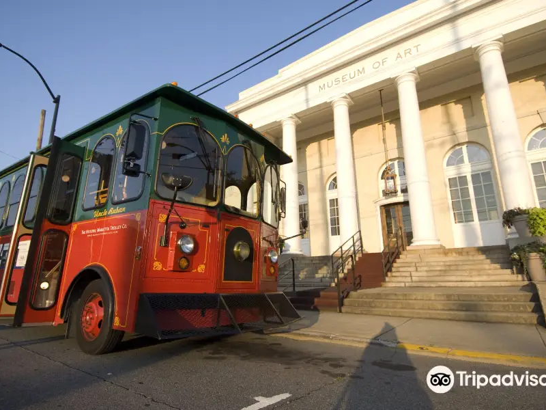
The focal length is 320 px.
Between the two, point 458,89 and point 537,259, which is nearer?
point 537,259

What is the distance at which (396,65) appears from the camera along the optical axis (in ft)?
46.7

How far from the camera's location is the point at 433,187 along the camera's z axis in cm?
1577

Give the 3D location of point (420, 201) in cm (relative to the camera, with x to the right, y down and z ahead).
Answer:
(580, -15, 1267)

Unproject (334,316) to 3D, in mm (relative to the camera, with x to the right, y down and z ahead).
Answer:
(1473, 2691, 7783)

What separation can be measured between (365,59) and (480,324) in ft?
41.7

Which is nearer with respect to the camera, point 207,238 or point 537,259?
point 207,238

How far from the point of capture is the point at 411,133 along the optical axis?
1341 cm

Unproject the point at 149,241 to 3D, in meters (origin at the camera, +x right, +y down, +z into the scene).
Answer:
(-1.49, 0.44, 3.88)

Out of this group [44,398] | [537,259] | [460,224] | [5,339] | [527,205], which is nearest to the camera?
[44,398]

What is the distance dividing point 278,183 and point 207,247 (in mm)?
2273

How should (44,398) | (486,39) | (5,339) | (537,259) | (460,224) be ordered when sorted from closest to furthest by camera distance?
(44,398)
(5,339)
(537,259)
(486,39)
(460,224)

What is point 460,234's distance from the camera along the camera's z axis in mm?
14799

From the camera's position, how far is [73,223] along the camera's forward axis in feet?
16.5

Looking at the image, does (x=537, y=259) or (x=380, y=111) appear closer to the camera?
(x=537, y=259)

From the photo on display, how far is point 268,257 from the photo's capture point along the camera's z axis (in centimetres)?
545

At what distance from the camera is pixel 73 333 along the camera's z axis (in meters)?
5.49

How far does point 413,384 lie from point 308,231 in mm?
15952

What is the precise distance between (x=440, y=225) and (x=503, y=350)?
11.8 metres

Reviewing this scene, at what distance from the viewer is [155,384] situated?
3202 millimetres

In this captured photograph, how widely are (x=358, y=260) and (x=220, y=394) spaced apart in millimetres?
10117

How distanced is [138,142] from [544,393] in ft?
16.8

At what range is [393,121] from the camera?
57.9ft
